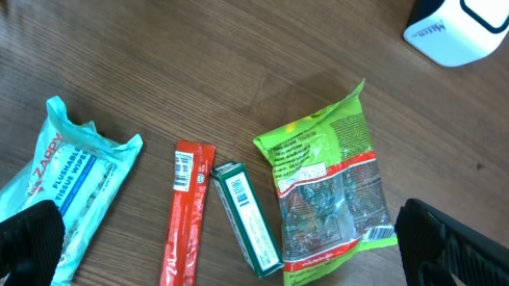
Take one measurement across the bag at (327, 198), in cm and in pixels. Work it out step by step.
Real span ≈ 14.1 cm
Opposite edges: (310, 116), (341, 263)
Span in pixels = √((341 − 310)² + (263 − 116)²) = 150 px
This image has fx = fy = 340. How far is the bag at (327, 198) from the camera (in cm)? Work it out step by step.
Distance from the camera = focal length × real span / span in pixels = 340 × 14.1 / 150 = 32.0 cm
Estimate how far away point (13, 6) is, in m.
0.267
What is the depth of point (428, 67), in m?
0.412
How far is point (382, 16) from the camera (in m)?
0.395
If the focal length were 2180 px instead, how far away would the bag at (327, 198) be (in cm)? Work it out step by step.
Distance from the camera = focal length × real span / span in pixels = 2180 × 14.1 / 150 = 204.9 cm
